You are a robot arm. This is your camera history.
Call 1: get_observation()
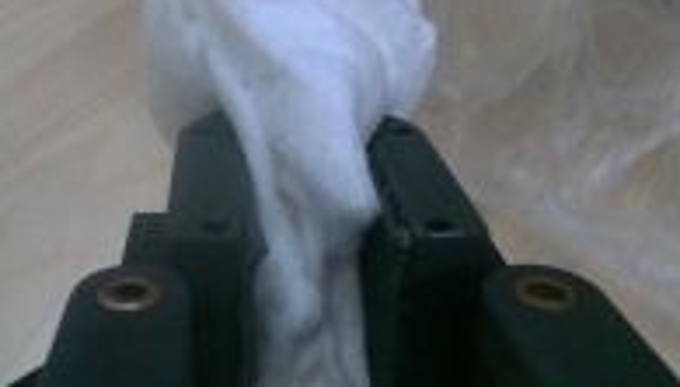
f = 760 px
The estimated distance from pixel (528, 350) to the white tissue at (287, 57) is 4.4cm.
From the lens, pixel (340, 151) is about 8.8cm away.
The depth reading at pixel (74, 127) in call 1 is 20.6cm.
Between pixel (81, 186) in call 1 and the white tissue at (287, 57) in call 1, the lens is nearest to the white tissue at (287, 57) in call 1.
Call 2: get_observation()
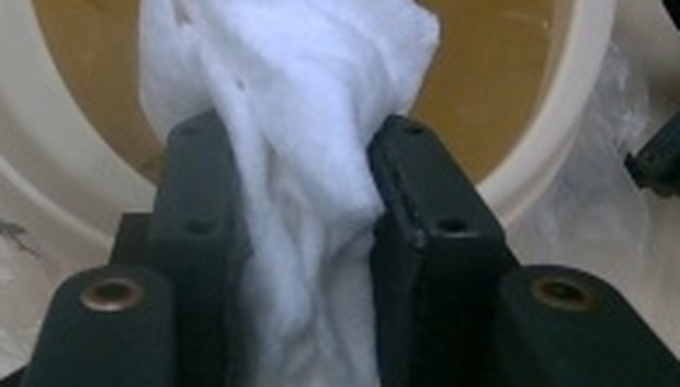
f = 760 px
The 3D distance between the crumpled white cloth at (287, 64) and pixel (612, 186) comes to 22.4cm.
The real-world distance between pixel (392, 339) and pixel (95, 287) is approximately 3.4cm.
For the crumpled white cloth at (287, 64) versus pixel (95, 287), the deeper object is the crumpled white cloth at (287, 64).
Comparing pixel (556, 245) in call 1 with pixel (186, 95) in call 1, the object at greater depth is pixel (556, 245) in call 1.
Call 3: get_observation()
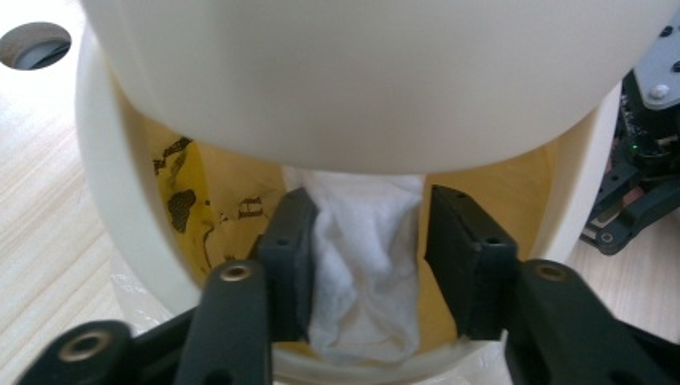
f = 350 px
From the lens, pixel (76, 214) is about 21.8cm away.
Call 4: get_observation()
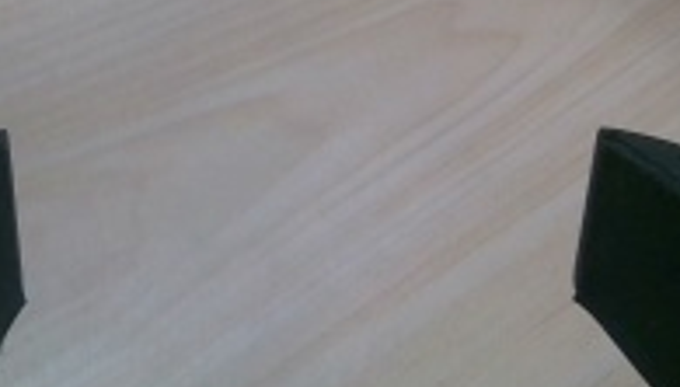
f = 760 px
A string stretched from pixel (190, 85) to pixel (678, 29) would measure 17.3cm.
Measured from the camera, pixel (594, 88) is 25.4cm away.
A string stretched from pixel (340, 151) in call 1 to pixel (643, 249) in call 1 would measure 16.8cm.
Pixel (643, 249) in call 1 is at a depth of 23.2cm.
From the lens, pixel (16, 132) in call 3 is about 23.6cm away.
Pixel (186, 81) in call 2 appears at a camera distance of 10.0cm.
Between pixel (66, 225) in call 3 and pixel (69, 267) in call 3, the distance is 2.7cm.
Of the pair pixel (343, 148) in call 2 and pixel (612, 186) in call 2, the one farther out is pixel (612, 186) in call 2.
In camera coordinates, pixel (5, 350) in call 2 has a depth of 18.3cm.
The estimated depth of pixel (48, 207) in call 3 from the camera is 21.8cm.
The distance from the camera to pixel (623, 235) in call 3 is 18.2cm.
